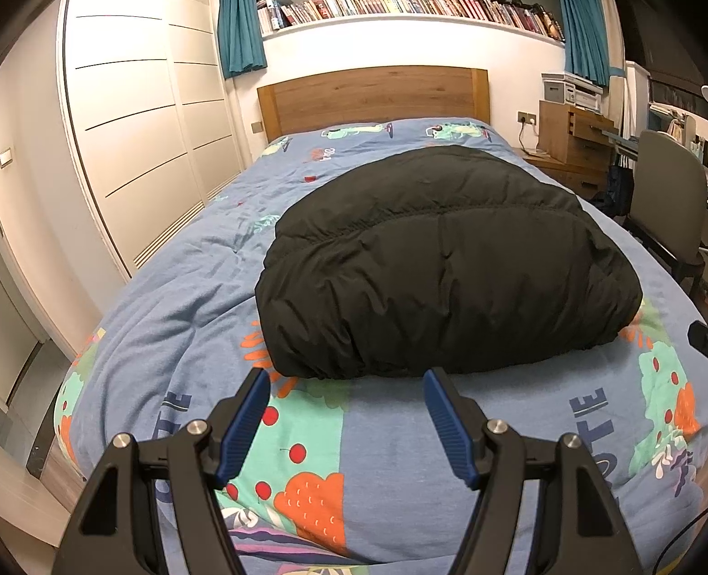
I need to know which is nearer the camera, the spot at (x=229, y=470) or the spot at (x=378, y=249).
The spot at (x=229, y=470).

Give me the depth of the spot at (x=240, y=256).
57 centimetres.

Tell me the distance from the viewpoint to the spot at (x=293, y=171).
107 centimetres.

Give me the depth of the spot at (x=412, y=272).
25 centimetres.

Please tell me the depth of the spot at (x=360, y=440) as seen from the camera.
25 centimetres.

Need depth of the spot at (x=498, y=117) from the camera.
156 centimetres.

